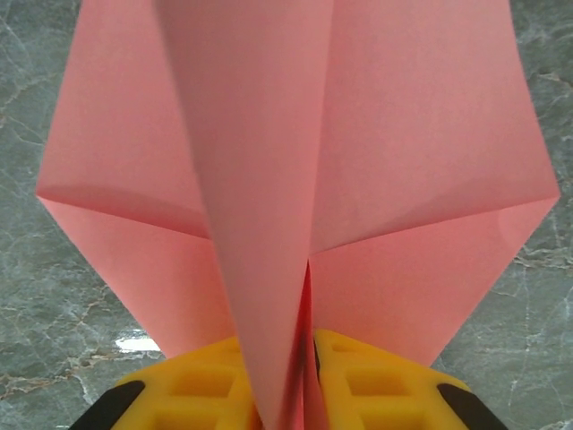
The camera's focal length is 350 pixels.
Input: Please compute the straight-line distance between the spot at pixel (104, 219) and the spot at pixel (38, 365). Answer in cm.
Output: 4.9cm.
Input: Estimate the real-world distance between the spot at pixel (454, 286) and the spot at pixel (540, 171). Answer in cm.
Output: 3.3cm.
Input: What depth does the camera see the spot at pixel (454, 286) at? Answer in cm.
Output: 8.5cm.
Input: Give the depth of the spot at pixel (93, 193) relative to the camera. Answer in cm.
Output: 7.9cm.
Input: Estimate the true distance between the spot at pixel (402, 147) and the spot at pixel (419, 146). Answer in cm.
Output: 0.4cm.
